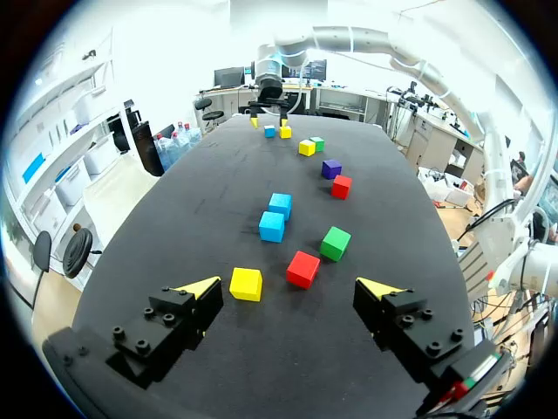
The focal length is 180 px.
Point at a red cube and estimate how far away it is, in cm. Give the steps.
Position in the image: (302, 268)
Edge pixels: (290, 264), (314, 275)
Apparent span = sqrt((314 - 290)^2 + (275 - 264)^2) = 26 px
Actual span ≈ 3.0 cm
Depth = focal length * actual span / apparent span = 180 * 3.0 / 26 = 20.8 cm
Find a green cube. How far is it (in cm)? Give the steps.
Position in the image: (336, 240)
Edge pixels: (328, 256), (341, 230)
Apparent span = sqrt((341 - 328)^2 + (256 - 230)^2) = 29 px
Actual span ≈ 4.0 cm
Depth = focal length * actual span / apparent span = 180 * 4.0 / 29 = 24.8 cm
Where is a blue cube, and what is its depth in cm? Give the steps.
Position in the image: (272, 223)
Edge pixels: (269, 241), (273, 213)
Apparent span = sqrt((273 - 269)^2 + (241 - 213)^2) = 28 px
Actual span ≈ 4.1 cm
Depth = focal length * actual span / apparent span = 180 * 4.1 / 28 = 26.4 cm
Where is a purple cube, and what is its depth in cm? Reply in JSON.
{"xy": [330, 166], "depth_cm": 36.3}
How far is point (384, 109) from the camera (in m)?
2.25
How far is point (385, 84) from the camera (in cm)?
211.2
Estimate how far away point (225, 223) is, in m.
0.29
